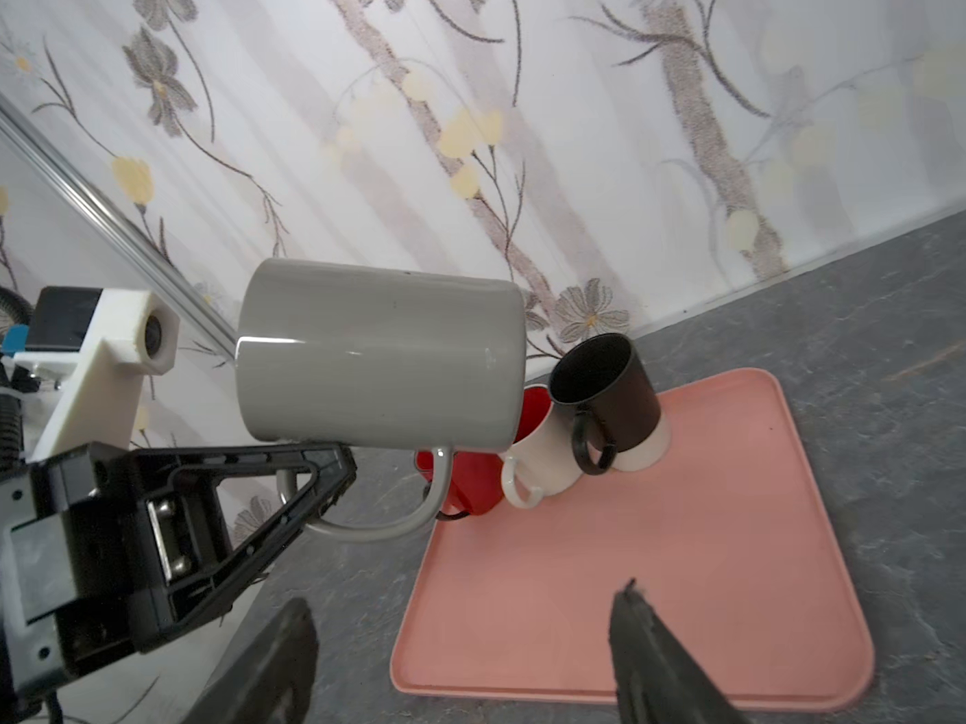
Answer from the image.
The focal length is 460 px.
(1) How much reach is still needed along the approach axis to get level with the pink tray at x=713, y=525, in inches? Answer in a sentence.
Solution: Along the gripper's pointing direction, the pink tray at x=713, y=525 lies ahead of the fingertips by 8.1 in.
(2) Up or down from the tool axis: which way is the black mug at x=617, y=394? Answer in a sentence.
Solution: In the gripper's frame, pointing straight at the black mug at x=617, y=394 requires the gripper to move down.
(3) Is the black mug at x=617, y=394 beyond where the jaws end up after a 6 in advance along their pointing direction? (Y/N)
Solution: Y
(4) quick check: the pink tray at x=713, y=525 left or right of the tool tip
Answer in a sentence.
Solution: Relative to the gripper, the pink tray at x=713, y=525 is on the right.
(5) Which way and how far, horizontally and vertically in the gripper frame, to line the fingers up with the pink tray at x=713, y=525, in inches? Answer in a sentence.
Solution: The alignment correction needed for the pink tray at x=713, y=525 in the tool frame is 7.9 in right and 7.2 in down.
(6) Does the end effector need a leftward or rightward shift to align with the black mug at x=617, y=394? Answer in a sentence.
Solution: To grasp the black mug at x=617, y=394, the jaws have to slide right.
